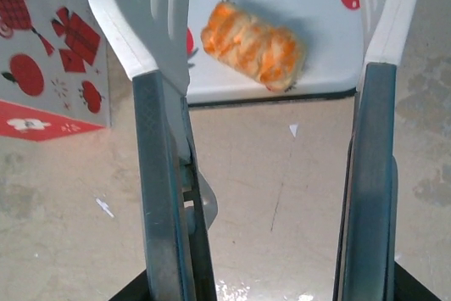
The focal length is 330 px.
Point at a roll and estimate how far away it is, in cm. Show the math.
Location: (253, 46)
Edges: (209, 20), (300, 71)
Size in the image = √((300 − 209)² + (71 − 20)²) = 104 px
Actual size ≈ 11.0 cm
Depth = focal length × actual size / size in the image = 330 × 11.0 / 104 = 34.9 cm
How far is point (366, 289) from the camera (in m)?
0.06
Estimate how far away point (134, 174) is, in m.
0.39
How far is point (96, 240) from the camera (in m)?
0.39
